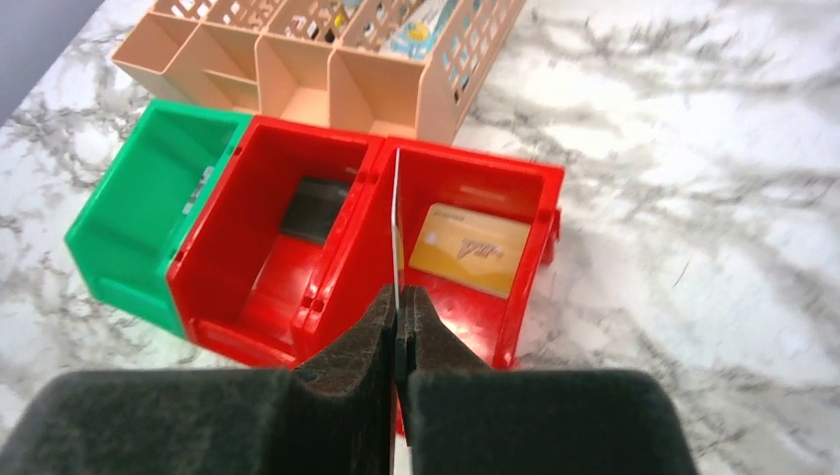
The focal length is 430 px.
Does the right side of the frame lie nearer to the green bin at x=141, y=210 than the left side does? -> no
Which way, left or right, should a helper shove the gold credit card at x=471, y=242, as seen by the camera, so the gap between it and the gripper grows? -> right
